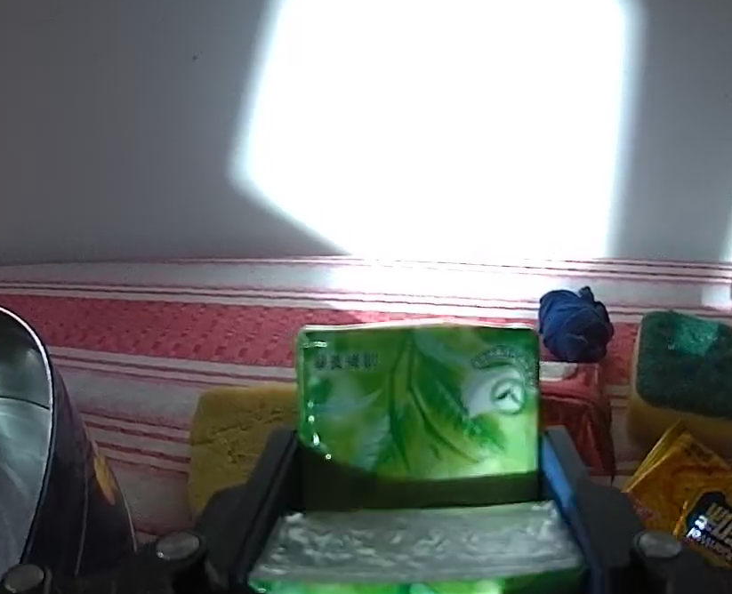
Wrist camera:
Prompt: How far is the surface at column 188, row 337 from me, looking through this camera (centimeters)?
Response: 30.2

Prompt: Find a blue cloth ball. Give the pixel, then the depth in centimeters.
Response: column 575, row 324, 24.4 centimetres

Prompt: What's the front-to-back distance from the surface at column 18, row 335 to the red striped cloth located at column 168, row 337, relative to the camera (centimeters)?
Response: 9.2

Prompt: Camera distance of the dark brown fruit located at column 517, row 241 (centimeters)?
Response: Can't see any dark brown fruit.

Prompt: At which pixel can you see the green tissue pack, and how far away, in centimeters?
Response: column 417, row 408, 11.1 centimetres

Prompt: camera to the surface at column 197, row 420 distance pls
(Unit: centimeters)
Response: 21.2

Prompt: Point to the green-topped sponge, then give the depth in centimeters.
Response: column 693, row 381, 19.8 centimetres

